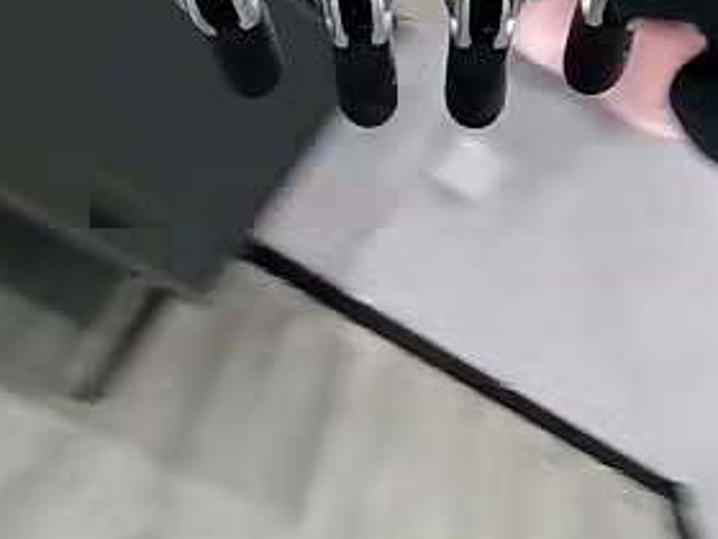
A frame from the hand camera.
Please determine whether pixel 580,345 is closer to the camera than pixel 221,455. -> no
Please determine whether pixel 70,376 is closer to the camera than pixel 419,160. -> yes
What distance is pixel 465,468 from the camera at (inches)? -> The camera is 49.1 inches from pixel 465,468.
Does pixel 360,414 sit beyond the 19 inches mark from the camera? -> yes
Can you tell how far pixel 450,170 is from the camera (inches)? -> About 45.9 inches from the camera.
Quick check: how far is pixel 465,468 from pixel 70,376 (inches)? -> The distance is about 23.8 inches.
